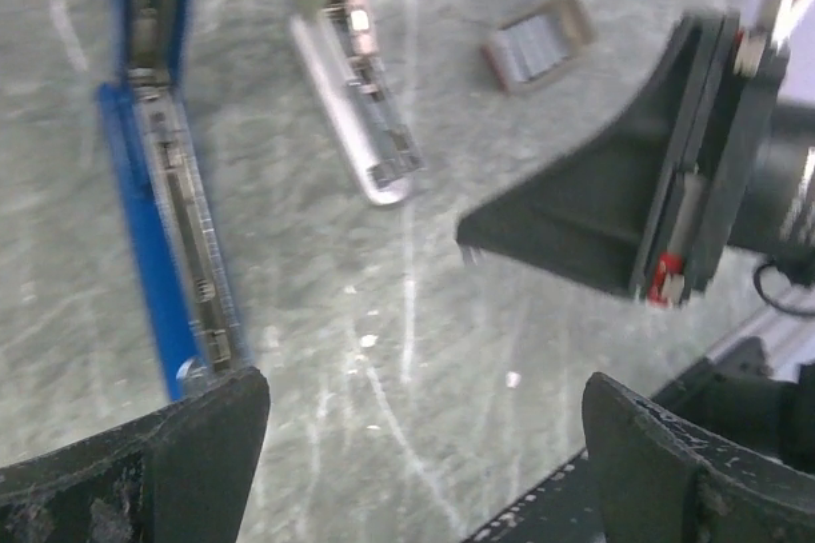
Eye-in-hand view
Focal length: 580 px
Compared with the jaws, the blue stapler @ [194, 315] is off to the left.
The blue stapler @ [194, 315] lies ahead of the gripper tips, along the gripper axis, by 0.064 m.
